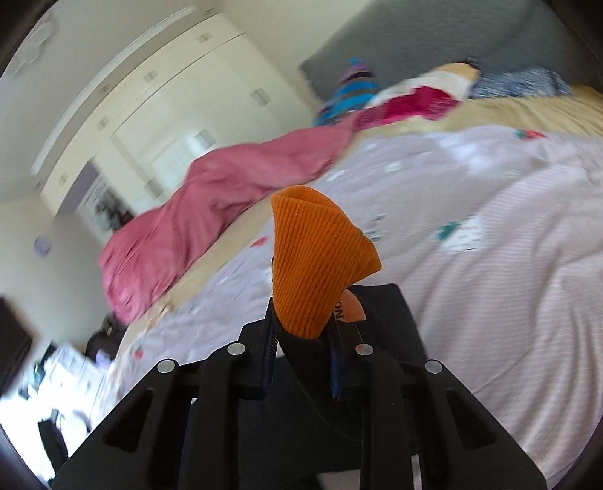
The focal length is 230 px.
### How far is pixel column 415, row 168 from where the picture was taken?
39.0 centimetres.

### depth from camera for the orange ribbed cuff at column 319, row 264
9.4 centimetres.

### Compared to pixel column 490, row 204, how much farther from the lens is pixel column 453, row 84?
30.0 centimetres.

### checking depth order, pixel column 138, row 378 or pixel column 264, row 165 nearer the camera?
Pixel column 138, row 378.

### What is the distance between the camera and pixel column 464, row 125?
39.8 centimetres.

### What's the camera depth reading for pixel column 136, row 355?
58.6 centimetres.

